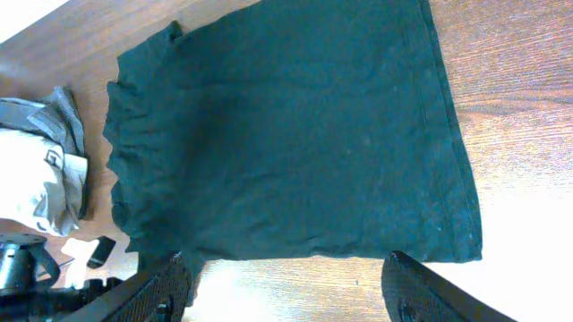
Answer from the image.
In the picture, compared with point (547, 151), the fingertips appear lower.
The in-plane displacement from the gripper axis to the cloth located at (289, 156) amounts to 0.6 cm right and 8.8 cm down.
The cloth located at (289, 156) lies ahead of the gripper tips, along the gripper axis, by 28.7 cm.
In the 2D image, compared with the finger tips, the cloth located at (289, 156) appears higher.
